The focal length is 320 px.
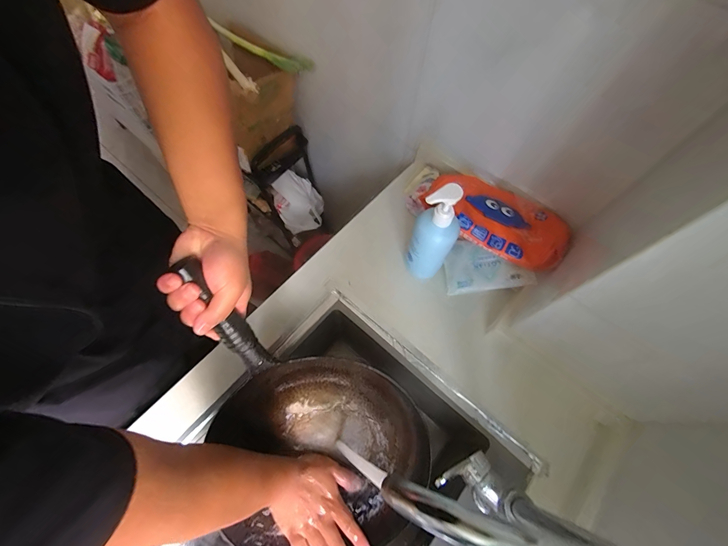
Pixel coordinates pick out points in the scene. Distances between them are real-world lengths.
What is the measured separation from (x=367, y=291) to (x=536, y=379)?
0.326 m

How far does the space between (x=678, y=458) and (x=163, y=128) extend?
781mm

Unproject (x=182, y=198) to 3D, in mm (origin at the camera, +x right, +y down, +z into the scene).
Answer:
(-206, -85, 366)

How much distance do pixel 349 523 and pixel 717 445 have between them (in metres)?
0.524

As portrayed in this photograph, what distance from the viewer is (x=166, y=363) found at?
1.716 feet

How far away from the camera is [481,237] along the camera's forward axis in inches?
22.01

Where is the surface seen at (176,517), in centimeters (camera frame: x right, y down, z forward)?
(-15.7, 20.5, 26.9)

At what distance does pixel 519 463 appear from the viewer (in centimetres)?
50.8

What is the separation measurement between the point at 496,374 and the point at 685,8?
1.680 feet

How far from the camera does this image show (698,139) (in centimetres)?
50.0

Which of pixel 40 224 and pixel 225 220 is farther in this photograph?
pixel 225 220

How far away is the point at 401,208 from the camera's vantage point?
719 mm

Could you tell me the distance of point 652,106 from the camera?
1.707 feet

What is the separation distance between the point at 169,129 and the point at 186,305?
187 mm

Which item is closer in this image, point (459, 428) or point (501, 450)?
point (501, 450)

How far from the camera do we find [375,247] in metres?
0.659

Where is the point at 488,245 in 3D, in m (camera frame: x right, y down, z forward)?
(0.217, -0.049, 0.560)

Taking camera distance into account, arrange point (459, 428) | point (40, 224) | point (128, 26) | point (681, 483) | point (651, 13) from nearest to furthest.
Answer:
point (40, 224) < point (128, 26) < point (651, 13) < point (681, 483) < point (459, 428)

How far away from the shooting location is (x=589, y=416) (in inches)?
20.37

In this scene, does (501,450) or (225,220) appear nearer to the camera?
(225,220)

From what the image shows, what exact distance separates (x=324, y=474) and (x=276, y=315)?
0.277m

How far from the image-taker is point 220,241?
36.4 centimetres

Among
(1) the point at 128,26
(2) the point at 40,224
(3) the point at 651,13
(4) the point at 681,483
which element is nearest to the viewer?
(2) the point at 40,224
